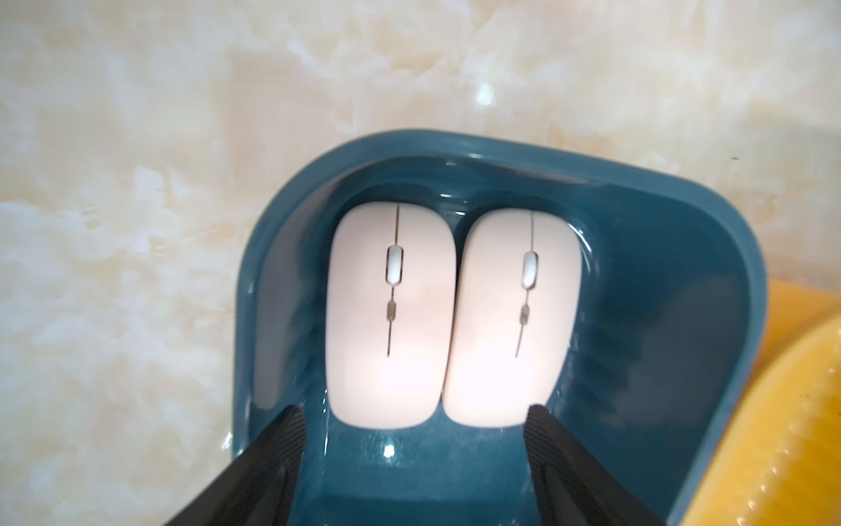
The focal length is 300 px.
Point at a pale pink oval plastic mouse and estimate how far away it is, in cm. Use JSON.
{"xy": [521, 260], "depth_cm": 12.7}
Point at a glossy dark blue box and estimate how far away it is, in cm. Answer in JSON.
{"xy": [670, 322], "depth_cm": 11.6}
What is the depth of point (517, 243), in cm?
12.7
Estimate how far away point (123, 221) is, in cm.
13.5
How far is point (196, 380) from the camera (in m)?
0.16
